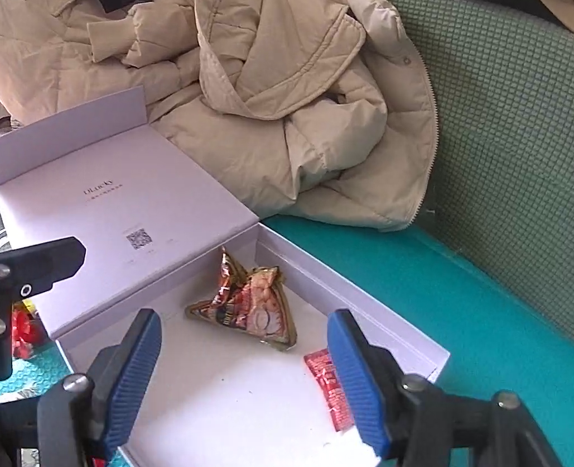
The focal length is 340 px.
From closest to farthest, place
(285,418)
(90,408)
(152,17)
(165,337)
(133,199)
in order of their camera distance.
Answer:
(90,408) < (285,418) < (165,337) < (133,199) < (152,17)

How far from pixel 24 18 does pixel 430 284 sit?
0.652 metres

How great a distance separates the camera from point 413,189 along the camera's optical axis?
40.7 cm

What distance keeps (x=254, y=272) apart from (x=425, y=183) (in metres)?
0.251

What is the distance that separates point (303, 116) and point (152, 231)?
8.86 inches

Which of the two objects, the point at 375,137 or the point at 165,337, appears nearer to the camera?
the point at 165,337

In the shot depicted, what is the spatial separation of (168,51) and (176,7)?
0.224 feet

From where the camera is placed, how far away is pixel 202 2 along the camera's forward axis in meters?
0.346

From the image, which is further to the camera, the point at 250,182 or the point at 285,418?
the point at 250,182

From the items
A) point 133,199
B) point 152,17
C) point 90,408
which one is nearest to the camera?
point 90,408

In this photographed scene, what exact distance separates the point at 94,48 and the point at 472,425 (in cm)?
49.0

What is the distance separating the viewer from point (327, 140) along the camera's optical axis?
0.377 metres

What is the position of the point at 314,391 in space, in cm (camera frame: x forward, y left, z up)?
(27.2, -2.7, -13.4)

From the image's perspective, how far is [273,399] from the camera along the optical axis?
26.2 centimetres

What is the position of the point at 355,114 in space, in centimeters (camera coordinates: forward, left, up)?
(37.7, -8.1, 13.6)

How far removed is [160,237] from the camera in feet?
0.982

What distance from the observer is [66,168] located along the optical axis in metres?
0.335

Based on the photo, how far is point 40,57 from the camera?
32.4 centimetres

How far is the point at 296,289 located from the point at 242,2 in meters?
0.367

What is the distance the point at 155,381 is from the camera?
259 mm

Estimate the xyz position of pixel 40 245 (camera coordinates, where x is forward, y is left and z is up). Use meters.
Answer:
(0.109, 0.095, -0.005)

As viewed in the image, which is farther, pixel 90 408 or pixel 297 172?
pixel 297 172

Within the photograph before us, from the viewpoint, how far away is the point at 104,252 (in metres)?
0.273
